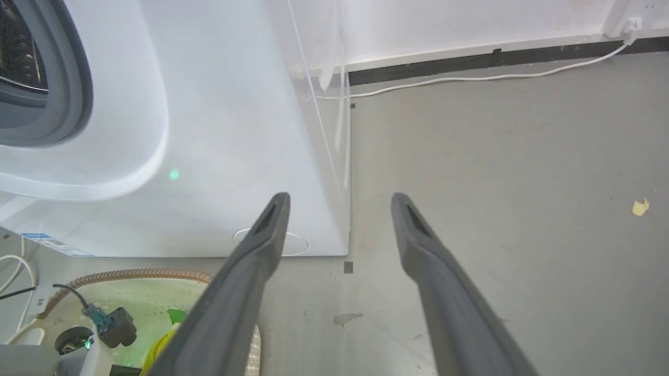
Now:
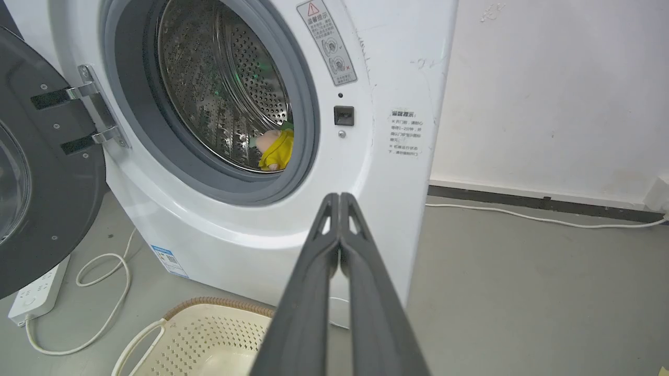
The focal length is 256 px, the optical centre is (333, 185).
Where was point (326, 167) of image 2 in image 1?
[92, 13]
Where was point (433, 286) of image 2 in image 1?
[382, 183]
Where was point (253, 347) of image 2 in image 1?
[182, 310]
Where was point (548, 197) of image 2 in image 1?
[498, 49]
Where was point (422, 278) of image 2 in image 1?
[369, 177]
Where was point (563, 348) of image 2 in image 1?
[530, 210]
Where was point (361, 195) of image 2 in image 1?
[159, 41]
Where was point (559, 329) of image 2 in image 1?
[524, 191]
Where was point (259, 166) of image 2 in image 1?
hidden
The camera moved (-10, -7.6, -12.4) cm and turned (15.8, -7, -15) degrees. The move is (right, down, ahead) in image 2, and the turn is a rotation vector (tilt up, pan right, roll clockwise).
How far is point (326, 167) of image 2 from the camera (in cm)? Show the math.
In image 1: (92, 13)
Lens distortion: too large to triangulate
Estimated depth ≈ 33.0 cm
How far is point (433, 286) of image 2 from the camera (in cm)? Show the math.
In image 1: (382, 183)
Lens distortion: small
With the camera's turn undone = (382, 183) rotated by (-15.8, 7, 15) degrees = (407, 274)
Shift in x = 407 - 433 = -26 px
Pixels from centre = 407 - 333 = 74 px
Depth = (focal length × move right - pixels from centre × move ahead) / shift = (256 × (-10) - 74 × (-12.4)) / (-26) = (-2560 - (-917.6)) / (-26) = -1642.4 / (-26) = 63.2 cm
